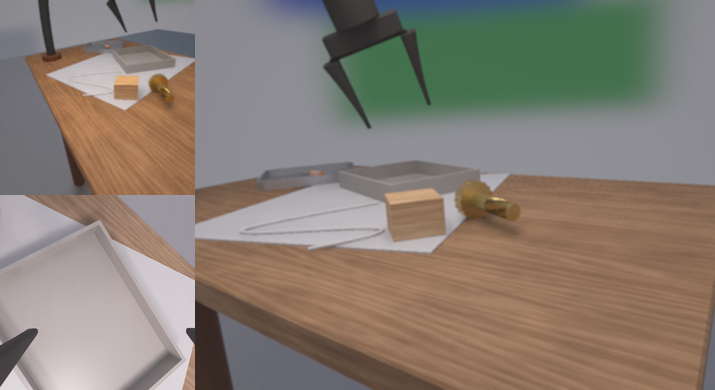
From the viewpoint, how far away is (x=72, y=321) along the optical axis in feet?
0.857

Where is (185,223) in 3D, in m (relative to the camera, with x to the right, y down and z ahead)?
(0.637, -0.500, 1.465)

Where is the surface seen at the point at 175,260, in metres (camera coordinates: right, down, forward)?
(0.121, -0.049, 0.315)

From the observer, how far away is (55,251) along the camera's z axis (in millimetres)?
258

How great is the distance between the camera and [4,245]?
0.256 metres

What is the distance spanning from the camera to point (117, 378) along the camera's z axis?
0.266 m

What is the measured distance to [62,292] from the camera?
0.862ft

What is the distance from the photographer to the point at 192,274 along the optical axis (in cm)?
32.0

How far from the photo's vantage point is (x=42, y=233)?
0.883 feet

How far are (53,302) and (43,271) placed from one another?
4.0cm

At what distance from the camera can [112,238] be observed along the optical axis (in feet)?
0.965

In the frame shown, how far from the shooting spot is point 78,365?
0.841 feet

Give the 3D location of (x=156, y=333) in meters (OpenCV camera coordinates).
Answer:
(0.082, 0.056, 0.283)
